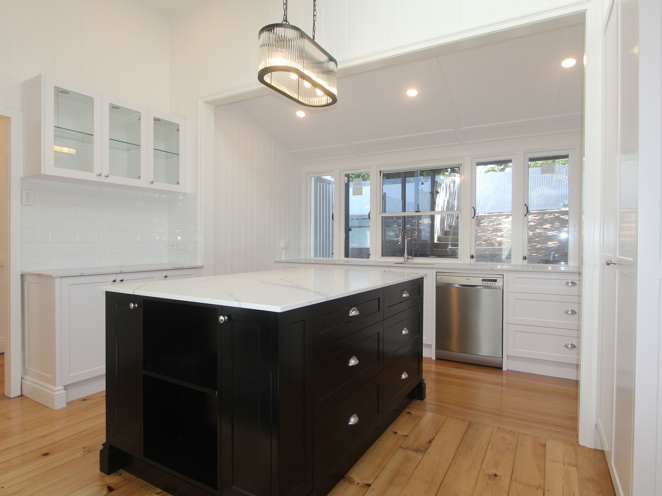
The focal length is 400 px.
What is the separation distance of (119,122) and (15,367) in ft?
6.33

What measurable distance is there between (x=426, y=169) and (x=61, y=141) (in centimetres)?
335

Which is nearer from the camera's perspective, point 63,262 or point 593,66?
point 593,66

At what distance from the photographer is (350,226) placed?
489 centimetres

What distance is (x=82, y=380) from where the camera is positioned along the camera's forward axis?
2652 millimetres

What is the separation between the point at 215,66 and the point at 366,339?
276 cm

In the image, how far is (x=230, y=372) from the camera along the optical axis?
4.81ft

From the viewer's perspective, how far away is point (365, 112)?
3909 millimetres

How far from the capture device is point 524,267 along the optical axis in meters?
3.44

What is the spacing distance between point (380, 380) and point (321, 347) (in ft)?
2.20

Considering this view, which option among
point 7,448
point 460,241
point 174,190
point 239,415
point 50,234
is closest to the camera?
point 239,415

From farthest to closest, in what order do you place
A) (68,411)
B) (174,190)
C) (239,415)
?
(174,190)
(68,411)
(239,415)

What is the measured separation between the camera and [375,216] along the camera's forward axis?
466 centimetres

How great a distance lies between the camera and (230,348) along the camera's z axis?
1466mm

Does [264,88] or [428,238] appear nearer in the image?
[264,88]

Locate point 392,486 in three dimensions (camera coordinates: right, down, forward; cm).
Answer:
(27, 104, 176)

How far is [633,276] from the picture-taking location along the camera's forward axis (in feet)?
4.72

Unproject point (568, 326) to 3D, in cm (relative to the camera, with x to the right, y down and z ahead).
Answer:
(182, 61, 318)

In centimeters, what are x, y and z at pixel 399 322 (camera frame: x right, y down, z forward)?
(40, 44, 239)

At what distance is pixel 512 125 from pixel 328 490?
3.35 metres

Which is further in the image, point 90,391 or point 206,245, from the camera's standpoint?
point 206,245

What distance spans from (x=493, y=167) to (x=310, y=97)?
248cm

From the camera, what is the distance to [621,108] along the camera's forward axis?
1.71 m
